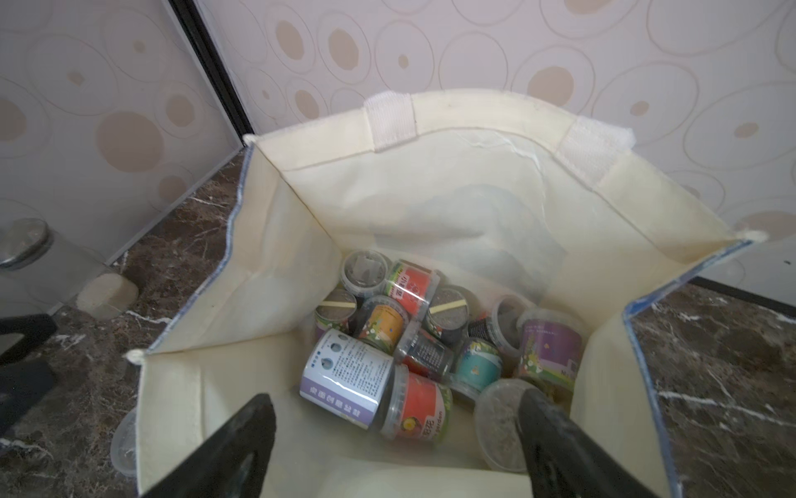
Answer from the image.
In the wrist camera image, pointing straight at the canvas bag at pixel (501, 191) requires the gripper to move up.
Centering the tool tip on the canvas bag calls for a sideways translation of 10.1 cm to the right.
Along the tool axis, the canvas bag sits beyond the tool tip by 20.6 cm.
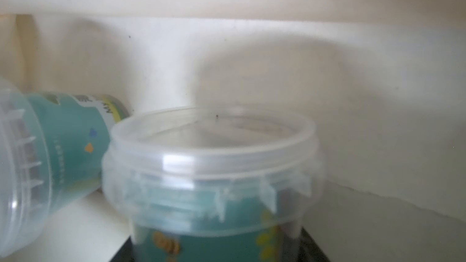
In the wrist camera image, pointing straight at the teal-labelled seed jar at pixel (15, 149) requires the gripper to move up.
Centering the tool tip on the teal-labelled seed jar at pixel (15, 149) calls for a sideways translation of 8.5 cm to the left.
Along the tool axis, the teal-labelled seed jar at pixel (15, 149) sits beyond the tool tip by 0.6 cm.
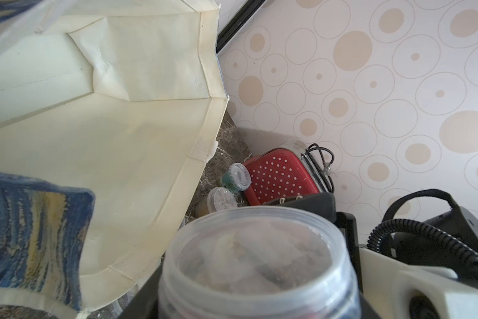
Centering the tool tip on the canvas bag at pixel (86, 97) calls for a sideways translation of 29.8 cm to the left.
Along the tool axis, the canvas bag sits beyond the tool tip by 32.8 cm.
